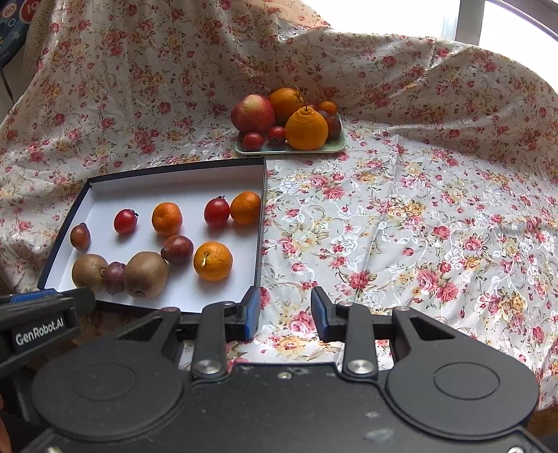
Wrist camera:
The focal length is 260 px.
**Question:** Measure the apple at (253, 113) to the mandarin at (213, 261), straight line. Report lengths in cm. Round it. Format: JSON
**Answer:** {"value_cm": 26}

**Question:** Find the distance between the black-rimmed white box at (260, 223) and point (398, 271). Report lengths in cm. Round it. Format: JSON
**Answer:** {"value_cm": 16}

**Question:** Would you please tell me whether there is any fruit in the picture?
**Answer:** Yes, there is fruit in the picture.

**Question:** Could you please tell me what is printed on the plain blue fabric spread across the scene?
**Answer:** The fabric isn't plain blue; it is a pale cloth with a red and pink floral pattern.

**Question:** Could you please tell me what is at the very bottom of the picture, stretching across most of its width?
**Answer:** A black robotic gripper

